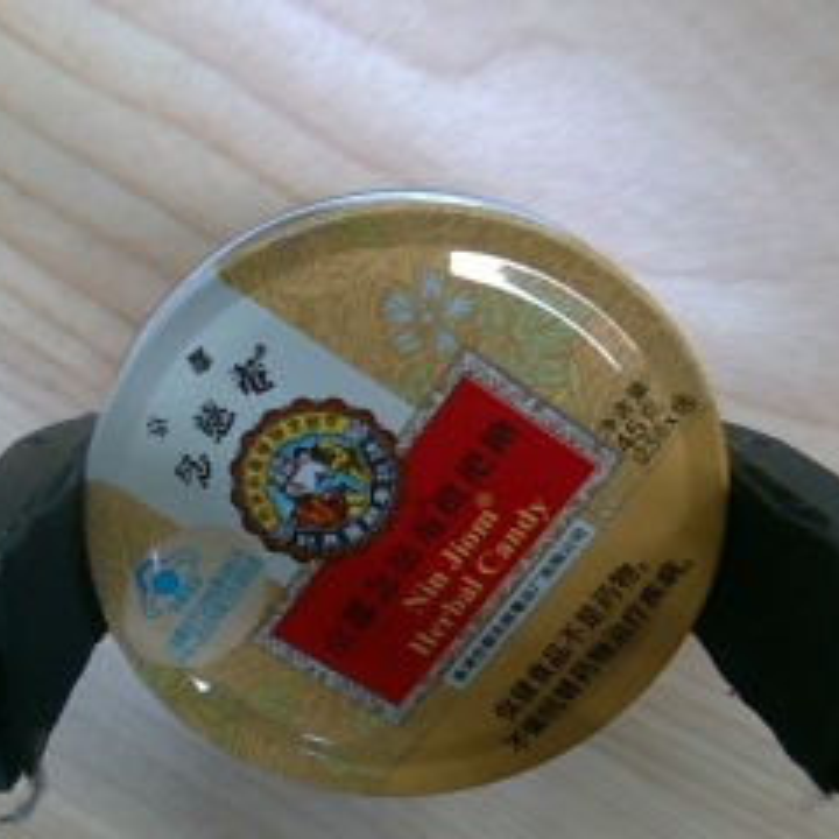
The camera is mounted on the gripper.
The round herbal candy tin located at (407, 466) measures 5.9 cm across.
